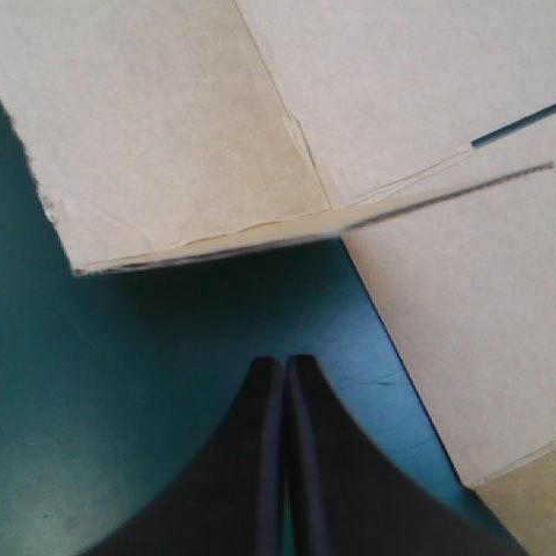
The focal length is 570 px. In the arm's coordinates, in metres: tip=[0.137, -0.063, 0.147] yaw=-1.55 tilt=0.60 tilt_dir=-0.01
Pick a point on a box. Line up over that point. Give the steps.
Box: pixel (203, 115)
Spot straight below the gripper: (280, 394)
Gap right in the image ≈ -0.026 m
Gap up in the image ≈ 0.100 m
Image right, in the arm's axes = (cos(yaw), sin(yaw)) = (cos(-1.55), sin(-1.55)) = (0.021, -1.000)
Image up, in the arm's axes = (-sin(yaw), cos(yaw)) = (1.000, 0.021)
Move = gap right × image right + gap up × image up = -0.026 × (0.021, -1.000) + 0.100 × (1.000, 0.021) = (0.099, 0.028) m
New position = tip + move = (0.137, -0.063) + (0.099, 0.028) = (0.236, -0.035) m
Distance to move = √(0.099² + 0.028²) = 0.103 m
Already lined up (within 0.02 m)? 0.103 ≥ 0.02, so no
